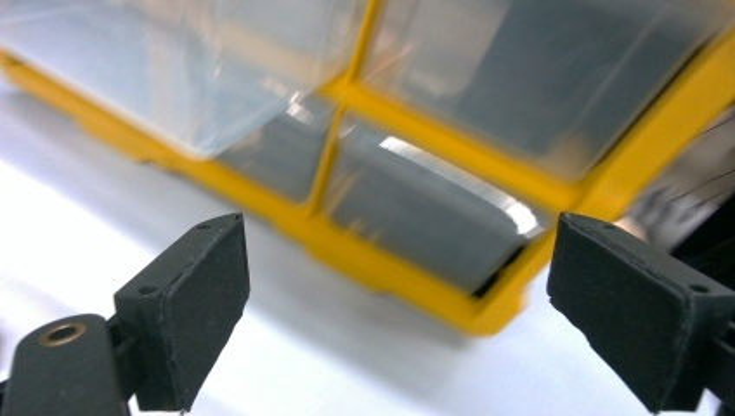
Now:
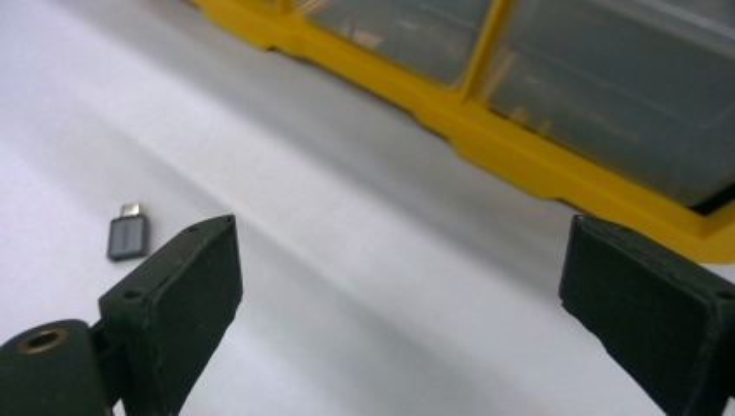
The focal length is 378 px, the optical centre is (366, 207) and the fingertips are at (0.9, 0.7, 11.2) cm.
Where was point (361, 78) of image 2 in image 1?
[230, 192]
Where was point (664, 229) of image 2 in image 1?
[457, 310]
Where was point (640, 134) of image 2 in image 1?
[440, 233]
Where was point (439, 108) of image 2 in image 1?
[295, 219]
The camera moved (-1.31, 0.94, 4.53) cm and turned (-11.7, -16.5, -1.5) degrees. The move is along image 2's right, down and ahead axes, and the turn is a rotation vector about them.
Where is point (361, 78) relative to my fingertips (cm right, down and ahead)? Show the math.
In image 1: (230, 192)
Lens distortion: small
With the camera's turn undone = (230, 192) rotated by (11.7, 16.5, 1.5) degrees = (344, 114)
Disparity in y = 114 - 78 = 36 px
Pixels from centre = 114 - 207 = -93 px
Depth = (focal length * move down - pixels from centre * move ahead) / disparity = (378 * 0.94 - (-93) * 4.53) / 36 = (355.32 - (-421.29)) / 36 = 776.61 / 36 = 21.6 cm
Right of the camera = (x - centre x) * depth / focal length = (361 - 366) * 21.6 / 378 = -0.3 cm
Down from the camera = (y - centre y) * depth / focal length = (78 - 207) * 21.6 / 378 = -7.4 cm
Offset = (right, down, depth) - fingertips = (-0.3, -7.4, 21.6) - (0.9, 0.7, 11.2) = (-1.2, -8.1, 10.4) cm
Would closing now pinch that exact spot? no
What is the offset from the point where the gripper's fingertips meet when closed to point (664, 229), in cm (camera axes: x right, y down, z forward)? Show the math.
In image 1: (457, 310)
Lens distortion: small
With the camera's turn undone = (457, 310) rotated by (11.7, 16.5, 1.5) degrees = (577, 241)
Disparity in x = 577 - 664 = -87 px
Pixels from centre = 577 - 366 = 211 px
Depth = (focal length * move right - pixels from centre * move ahead) / disparity = (378 * (-1.31) - 211 * 4.53) / (-87) = (-495.18 - 955.83) / (-87) = -1451.01 / (-87) = 16.7 cm
Right of the camera = (x - centre x) * depth / focal length = (664 - 366) * 16.7 / 378 = 13.2 cm
Down from the camera = (y - centre y) * depth / focal length = (229 - 207) * 16.7 / 378 = 1.0 cm
Offset = (right, down, depth) - fingertips = (13.2, 1.0, 16.7) - (0.9, 0.7, 11.2) = (12.3, 0.3, 5.5) cm
Would closing now pinch that exact spot? no
